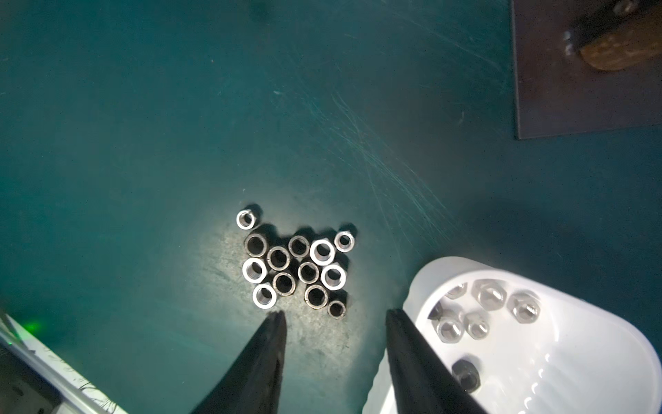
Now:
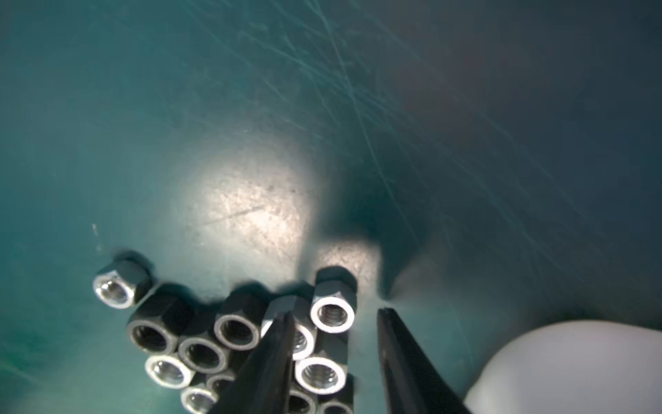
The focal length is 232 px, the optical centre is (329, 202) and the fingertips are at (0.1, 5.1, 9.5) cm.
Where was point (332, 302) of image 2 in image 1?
[345, 234]
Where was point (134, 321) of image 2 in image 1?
[251, 234]
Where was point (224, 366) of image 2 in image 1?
[287, 266]
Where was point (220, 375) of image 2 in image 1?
[283, 272]
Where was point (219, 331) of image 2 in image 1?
[291, 243]
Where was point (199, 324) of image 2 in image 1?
[278, 243]
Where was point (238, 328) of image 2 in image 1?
[299, 244]
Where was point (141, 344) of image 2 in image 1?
[249, 249]
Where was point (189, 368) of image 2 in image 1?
[266, 267]
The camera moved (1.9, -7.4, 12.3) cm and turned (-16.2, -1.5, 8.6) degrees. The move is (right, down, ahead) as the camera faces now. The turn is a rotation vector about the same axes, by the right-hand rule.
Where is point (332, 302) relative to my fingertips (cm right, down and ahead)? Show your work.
Match in image 1: (345, 234)
Lens distortion: small
Corrected for the turn = (345, 234) rotated by (16.2, 1.5, -8.6) degrees = (351, 165)
Disparity in y = 165 − 302 = -137 px
Pixels from centre = 165 − 202 = -37 px
Depth = (focal length × move down − pixels from centre × move ahead) ÷ disparity = (232 × (-7.4) − (-37) × 12.3) ÷ (-137) = (-1716.8 − (-455.1)) ÷ (-137) = -1261.7 ÷ (-137) = 9.2 cm
Right of the camera ≈ 0.1 cm
Down from the camera ≈ 3.7 cm
From the fingertips = (right, down, depth) − fingertips = (0.1, 3.7, 9.2) − (0.1, 5.1, 9.5) = (0.0, -1.4, -0.3) cm
Is that point where the fingertips would close? maybe
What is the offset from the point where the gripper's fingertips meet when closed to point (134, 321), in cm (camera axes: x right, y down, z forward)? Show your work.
Match in image 1: (251, 234)
Lens distortion: small
Corrected for the turn = (251, 234) rotated by (16.2, 1.5, -8.6) degrees = (259, 179)
Disparity in y = 179 − 321 = -142 px
Pixels from centre = 179 − 202 = -23 px
Depth = (focal length × move down − pixels from centre × move ahead) ÷ disparity = (232 × (-7.4) − (-23) × 12.3) ÷ (-142) = (-1716.8 − (-282.9)) ÷ (-142) = -1433.9 ÷ (-142) = 10.1 cm
Right of the camera ≈ -8.5 cm
Down from the camera ≈ 4.8 cm
From the fingertips = (right, down, depth) − fingertips = (-8.5, 4.8, 10.1) − (0.1, 5.1, 9.5) = (-8.6, -0.3, 0.6) cm
Is that point where the fingertips would close? no
